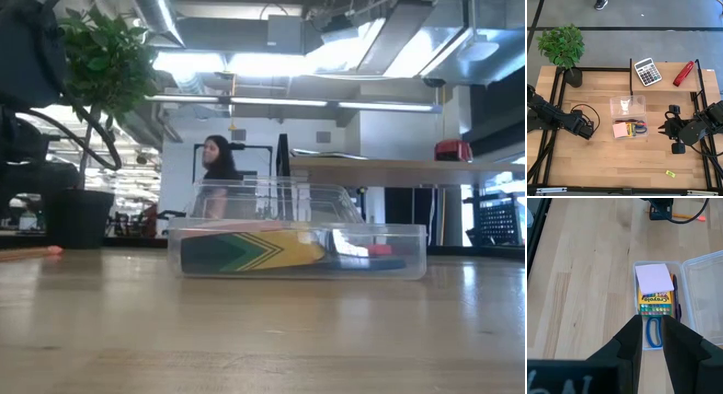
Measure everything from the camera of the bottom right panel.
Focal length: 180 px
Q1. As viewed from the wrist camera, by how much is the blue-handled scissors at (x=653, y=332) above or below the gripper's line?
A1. 17.9 cm down

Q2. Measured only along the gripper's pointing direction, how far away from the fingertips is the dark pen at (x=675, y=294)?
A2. ~33.3 cm

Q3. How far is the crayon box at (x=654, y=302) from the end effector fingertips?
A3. ~29.6 cm

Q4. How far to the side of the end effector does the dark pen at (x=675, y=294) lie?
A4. 9.3 cm to the right

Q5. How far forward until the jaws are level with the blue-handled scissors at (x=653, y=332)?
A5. ~26.5 cm

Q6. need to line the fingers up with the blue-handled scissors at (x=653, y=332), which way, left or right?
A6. right

